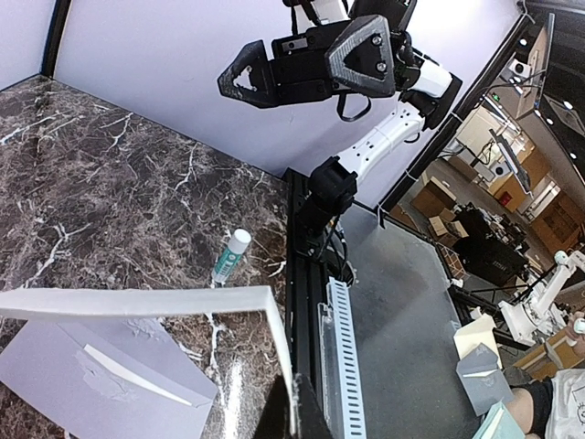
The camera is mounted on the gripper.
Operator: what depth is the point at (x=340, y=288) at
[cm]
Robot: Close to 55.4 centimeters.
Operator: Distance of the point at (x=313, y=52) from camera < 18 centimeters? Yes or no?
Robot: No.
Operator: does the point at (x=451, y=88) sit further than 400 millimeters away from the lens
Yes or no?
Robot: Yes.
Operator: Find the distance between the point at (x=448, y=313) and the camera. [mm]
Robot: The depth is 685 millimeters.
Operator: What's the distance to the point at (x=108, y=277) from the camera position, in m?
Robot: Looks like 0.344 meters.
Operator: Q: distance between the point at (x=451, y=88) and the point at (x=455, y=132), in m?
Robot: Approximately 0.241 meters.
